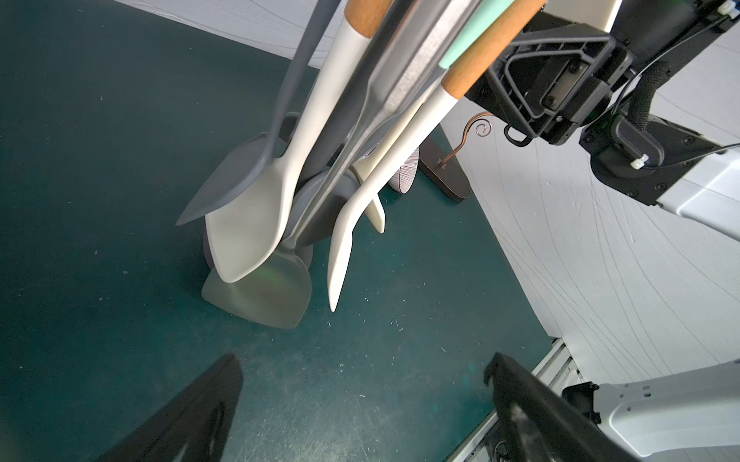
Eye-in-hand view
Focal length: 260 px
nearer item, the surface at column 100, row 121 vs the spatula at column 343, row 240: The spatula at column 343, row 240
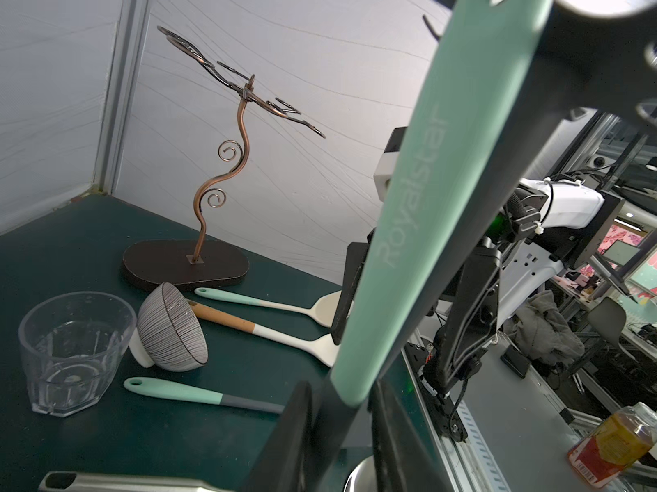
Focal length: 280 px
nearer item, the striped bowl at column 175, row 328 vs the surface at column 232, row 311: The striped bowl at column 175, row 328
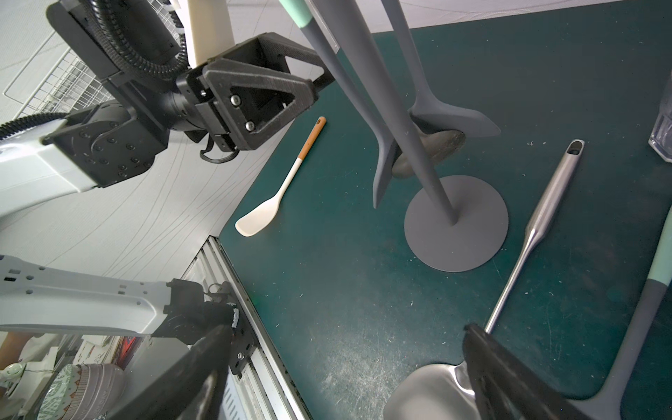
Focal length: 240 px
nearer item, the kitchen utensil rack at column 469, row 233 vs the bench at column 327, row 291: The kitchen utensil rack
